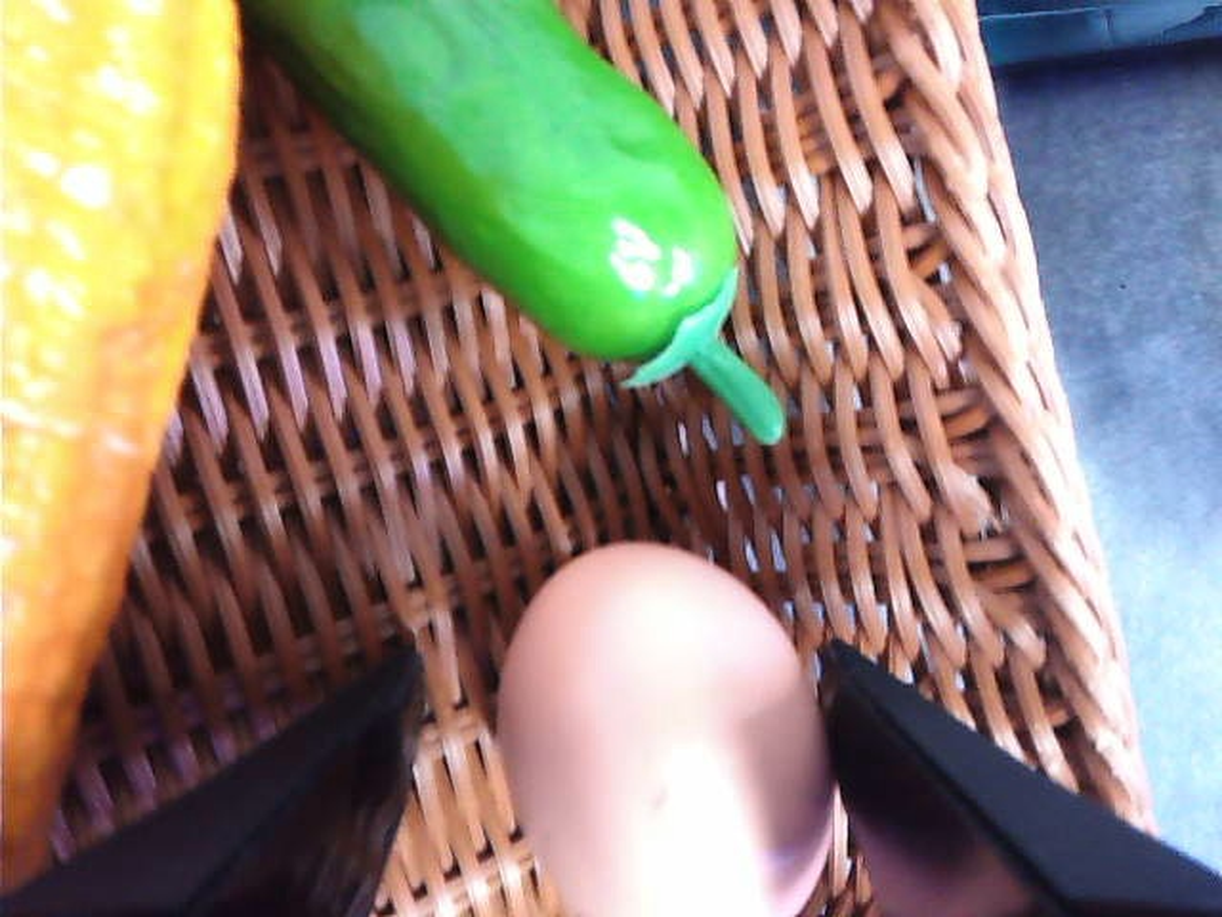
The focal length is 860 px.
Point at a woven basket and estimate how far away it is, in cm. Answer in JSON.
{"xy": [917, 383], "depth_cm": 11.9}
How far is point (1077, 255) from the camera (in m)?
0.205
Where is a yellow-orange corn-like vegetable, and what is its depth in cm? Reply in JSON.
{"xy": [75, 383], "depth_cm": 7.8}
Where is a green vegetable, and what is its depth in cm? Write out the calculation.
Location: (514, 172)
Endpoints: (470, 262), (643, 89)
Apparent span = sqrt((643 - 470)^2 + (262 - 89)^2) = 245 px
Actual span ≈ 3.1 cm
Distance from the camera = focal length * actual span / apparent span = 860 * 3.1 / 245 = 10.9 cm
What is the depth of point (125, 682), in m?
0.118
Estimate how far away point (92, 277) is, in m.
0.077
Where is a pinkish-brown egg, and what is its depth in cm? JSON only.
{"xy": [659, 736], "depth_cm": 10.1}
